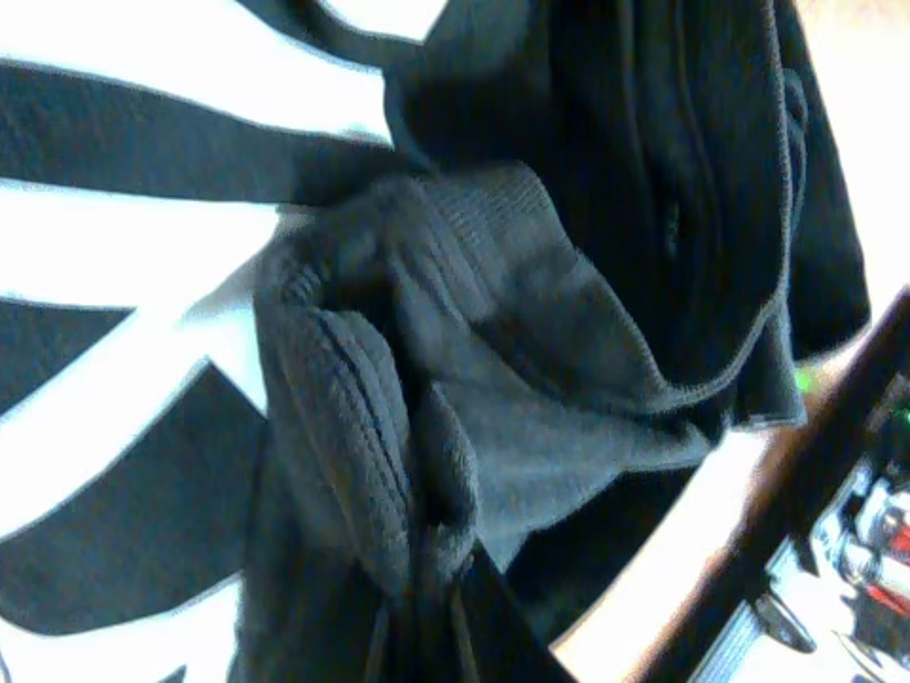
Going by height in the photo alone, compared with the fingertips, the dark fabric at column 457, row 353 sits higher.
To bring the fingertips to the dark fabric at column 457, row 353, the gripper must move 1 centimetre right, 0 centimetres up and 6 centimetres forward.
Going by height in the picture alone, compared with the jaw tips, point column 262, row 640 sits lower.
